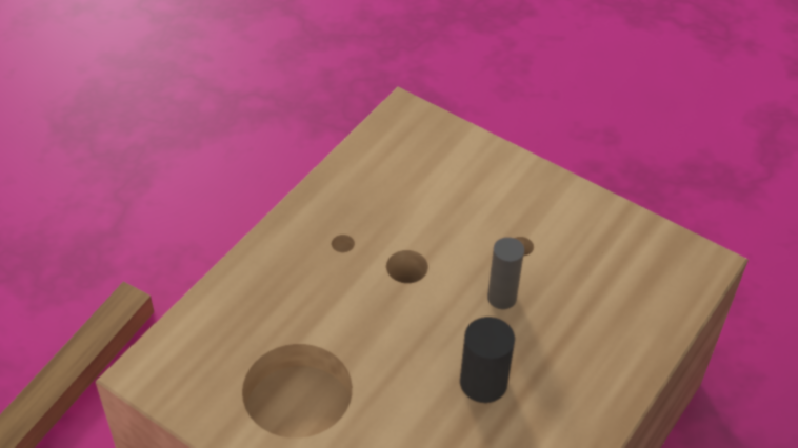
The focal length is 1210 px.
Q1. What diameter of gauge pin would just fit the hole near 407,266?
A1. 1 cm

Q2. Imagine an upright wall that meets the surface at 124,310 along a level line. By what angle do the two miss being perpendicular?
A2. 0°

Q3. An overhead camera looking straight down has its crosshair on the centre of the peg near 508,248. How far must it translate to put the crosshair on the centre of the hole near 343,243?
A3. 4 cm

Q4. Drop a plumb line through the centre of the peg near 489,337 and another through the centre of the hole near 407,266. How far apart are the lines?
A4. 3 cm

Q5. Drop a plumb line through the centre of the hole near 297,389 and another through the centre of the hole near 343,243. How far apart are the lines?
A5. 4 cm

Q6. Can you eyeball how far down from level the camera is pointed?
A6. 50°

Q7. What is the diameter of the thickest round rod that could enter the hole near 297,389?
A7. 2 cm

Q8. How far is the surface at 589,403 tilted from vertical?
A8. 90°

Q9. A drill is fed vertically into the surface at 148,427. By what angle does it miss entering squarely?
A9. 90°

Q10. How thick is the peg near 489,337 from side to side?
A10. 1 cm

